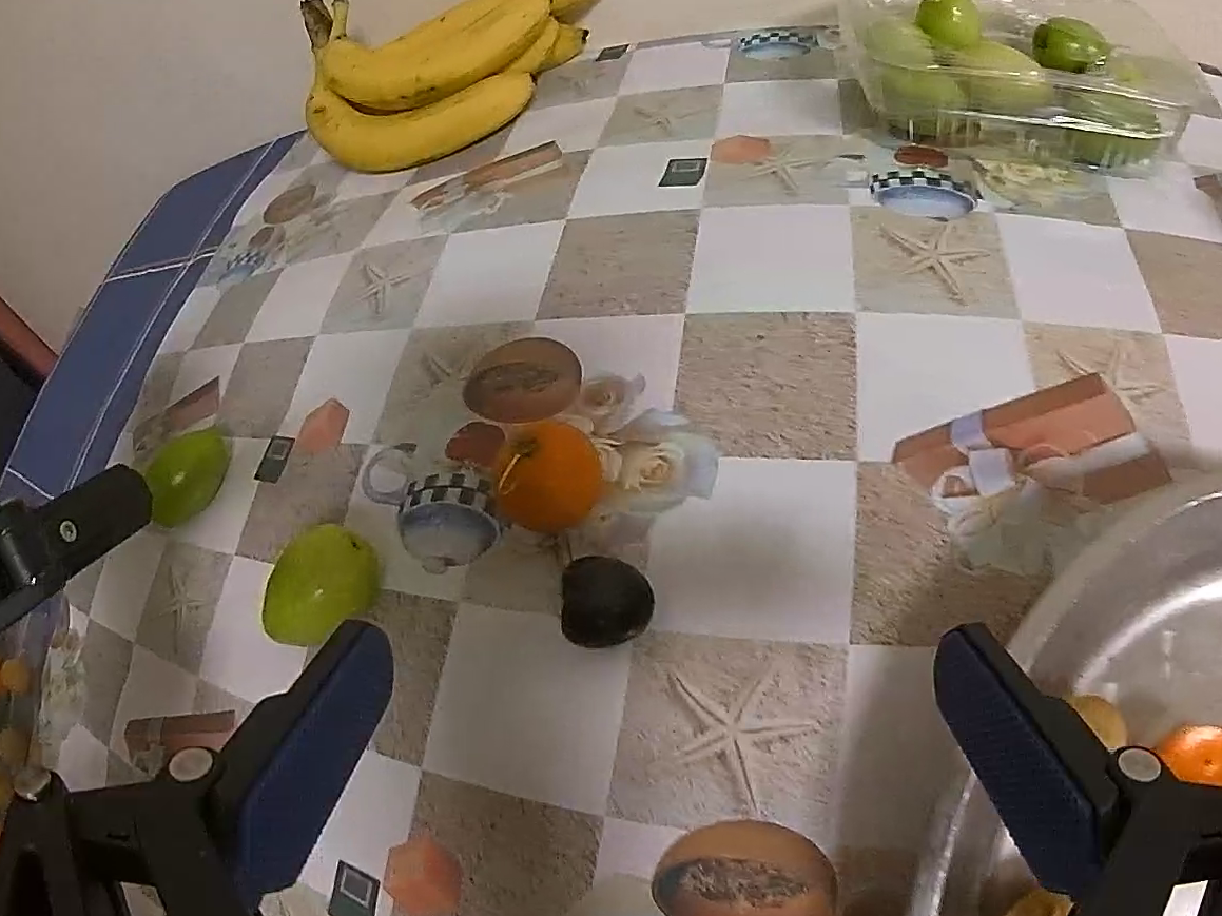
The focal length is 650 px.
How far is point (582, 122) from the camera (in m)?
0.350
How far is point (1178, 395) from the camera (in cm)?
18.8
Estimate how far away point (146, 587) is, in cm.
26.0
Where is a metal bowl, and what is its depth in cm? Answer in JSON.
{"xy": [1138, 619], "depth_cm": 15.3}
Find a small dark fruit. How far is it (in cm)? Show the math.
Pixel: (605, 595)
Endpoints: (562, 601), (654, 601)
Size in the image = 654 - 562 = 92 px
Physical size ≈ 2.7 cm
Distance from the camera = focal length · physical size / size in the image = 650 · 2.7 / 92 = 19.1 cm
